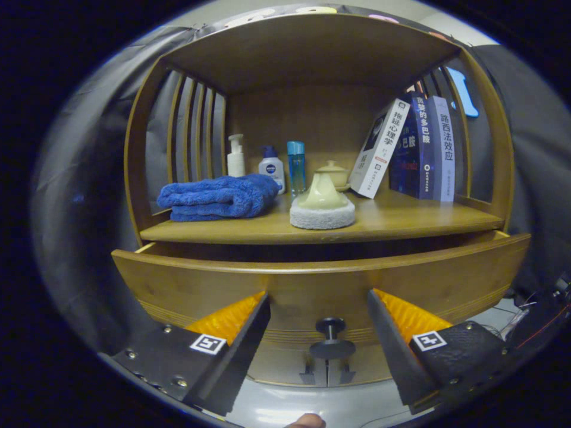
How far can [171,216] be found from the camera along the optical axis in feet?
0.909

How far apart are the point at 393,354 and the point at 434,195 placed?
35.4 centimetres

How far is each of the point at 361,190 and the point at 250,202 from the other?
208 millimetres

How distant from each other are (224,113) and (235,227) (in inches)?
17.64

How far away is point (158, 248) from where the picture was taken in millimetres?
232

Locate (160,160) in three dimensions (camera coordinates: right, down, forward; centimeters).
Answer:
(-44.7, -21.3, 55.6)

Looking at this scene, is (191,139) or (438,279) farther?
(191,139)

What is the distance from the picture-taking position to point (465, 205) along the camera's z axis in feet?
0.755

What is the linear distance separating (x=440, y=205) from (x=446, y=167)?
93 mm

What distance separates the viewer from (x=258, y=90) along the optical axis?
0.467 metres

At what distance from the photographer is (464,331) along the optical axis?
0.044m

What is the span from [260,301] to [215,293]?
0.167ft

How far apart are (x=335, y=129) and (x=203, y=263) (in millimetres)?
488

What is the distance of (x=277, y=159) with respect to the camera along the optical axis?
0.452m

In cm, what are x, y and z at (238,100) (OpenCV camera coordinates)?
(-16.1, -39.1, 48.2)

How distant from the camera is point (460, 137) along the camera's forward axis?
0.213 m

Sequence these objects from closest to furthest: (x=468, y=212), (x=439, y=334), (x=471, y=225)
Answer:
(x=439, y=334) < (x=471, y=225) < (x=468, y=212)

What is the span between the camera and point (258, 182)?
0.948ft

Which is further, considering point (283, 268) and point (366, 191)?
point (366, 191)

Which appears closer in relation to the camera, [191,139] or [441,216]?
[441,216]

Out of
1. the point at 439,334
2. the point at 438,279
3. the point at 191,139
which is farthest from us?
the point at 191,139

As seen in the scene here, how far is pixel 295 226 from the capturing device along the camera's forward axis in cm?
21.0

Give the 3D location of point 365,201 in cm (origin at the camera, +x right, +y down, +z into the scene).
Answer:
(14.0, -2.7, 32.3)
